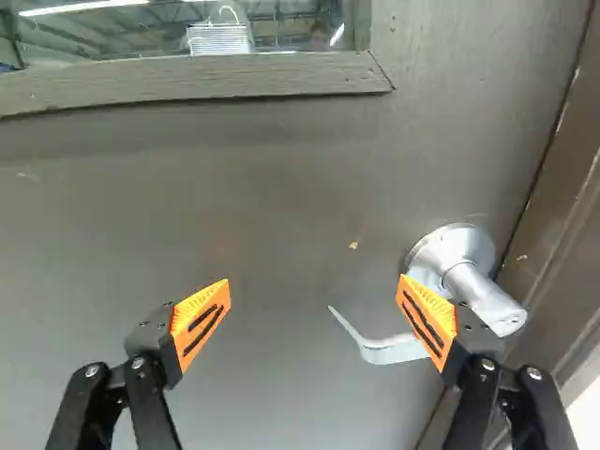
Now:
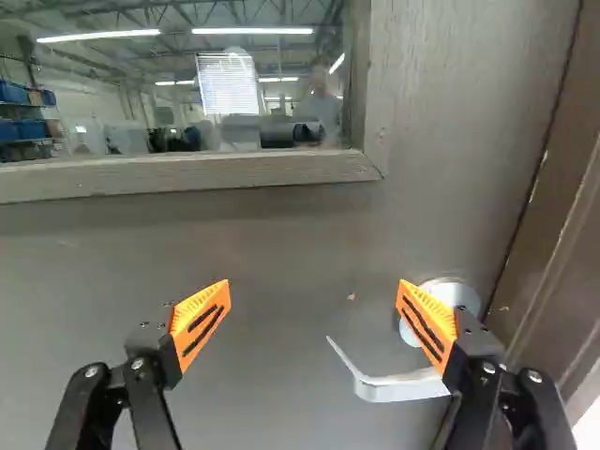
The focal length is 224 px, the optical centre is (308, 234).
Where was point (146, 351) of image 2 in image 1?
on the gripper
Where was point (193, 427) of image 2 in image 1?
hidden
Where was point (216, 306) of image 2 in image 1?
on the gripper
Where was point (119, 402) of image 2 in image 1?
on the gripper
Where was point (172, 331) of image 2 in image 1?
on the gripper
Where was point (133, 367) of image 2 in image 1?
on the gripper
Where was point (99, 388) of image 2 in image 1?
on the gripper
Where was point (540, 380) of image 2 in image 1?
on the gripper
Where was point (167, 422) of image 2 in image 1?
on the gripper
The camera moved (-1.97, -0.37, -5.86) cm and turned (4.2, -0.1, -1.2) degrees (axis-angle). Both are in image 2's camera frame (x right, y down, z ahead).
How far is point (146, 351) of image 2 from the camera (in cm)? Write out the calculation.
In image 1: it moves with the camera, so can't triangulate
Depth ~ 10.5 cm
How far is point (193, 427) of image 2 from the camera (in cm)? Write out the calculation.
In image 1: hidden, so can't triangulate
Depth ~ 34.3 cm
